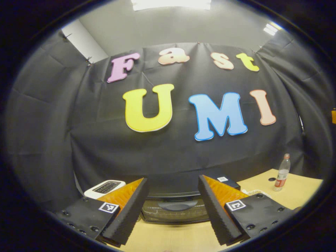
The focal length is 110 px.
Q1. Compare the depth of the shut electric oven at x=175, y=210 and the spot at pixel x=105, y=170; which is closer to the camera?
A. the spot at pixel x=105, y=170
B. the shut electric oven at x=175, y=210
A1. B. the shut electric oven at x=175, y=210

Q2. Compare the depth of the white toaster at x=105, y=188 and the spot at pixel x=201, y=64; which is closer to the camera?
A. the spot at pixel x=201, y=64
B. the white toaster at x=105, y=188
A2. B. the white toaster at x=105, y=188

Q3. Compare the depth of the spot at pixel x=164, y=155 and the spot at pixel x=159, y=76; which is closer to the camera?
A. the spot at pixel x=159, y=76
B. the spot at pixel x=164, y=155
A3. B. the spot at pixel x=164, y=155

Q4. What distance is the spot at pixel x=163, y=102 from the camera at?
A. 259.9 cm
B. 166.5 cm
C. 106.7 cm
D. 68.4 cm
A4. D. 68.4 cm

